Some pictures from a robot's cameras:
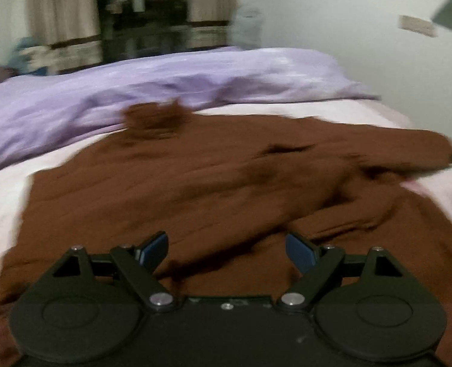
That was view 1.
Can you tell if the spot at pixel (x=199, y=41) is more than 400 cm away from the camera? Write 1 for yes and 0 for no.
0

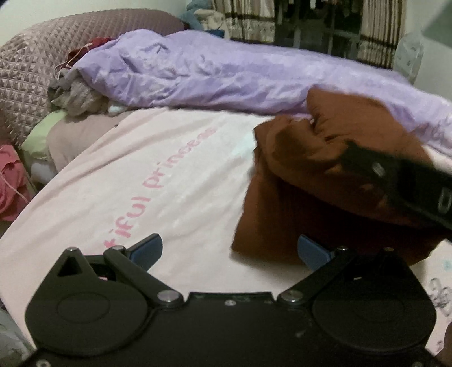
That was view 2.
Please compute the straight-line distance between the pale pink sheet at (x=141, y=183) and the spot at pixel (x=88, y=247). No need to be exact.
I get 13 cm.

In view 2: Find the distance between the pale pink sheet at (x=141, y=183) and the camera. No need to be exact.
Close to 31 cm.

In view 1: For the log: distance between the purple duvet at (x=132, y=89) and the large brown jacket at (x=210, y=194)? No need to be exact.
I'd say 42 cm.

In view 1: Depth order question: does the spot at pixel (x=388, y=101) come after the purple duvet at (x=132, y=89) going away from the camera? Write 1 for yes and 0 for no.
1

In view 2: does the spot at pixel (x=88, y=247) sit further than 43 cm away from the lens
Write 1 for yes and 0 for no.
0

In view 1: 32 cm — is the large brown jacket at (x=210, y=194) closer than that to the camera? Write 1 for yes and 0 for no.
1

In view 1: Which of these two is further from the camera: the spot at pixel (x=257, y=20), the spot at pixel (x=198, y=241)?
Looks like the spot at pixel (x=257, y=20).

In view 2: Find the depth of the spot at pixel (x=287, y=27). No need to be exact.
Its depth is about 259 cm.

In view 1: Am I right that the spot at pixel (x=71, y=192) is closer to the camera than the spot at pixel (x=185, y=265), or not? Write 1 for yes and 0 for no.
0

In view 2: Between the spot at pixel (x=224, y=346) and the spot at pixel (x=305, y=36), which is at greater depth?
The spot at pixel (x=305, y=36).

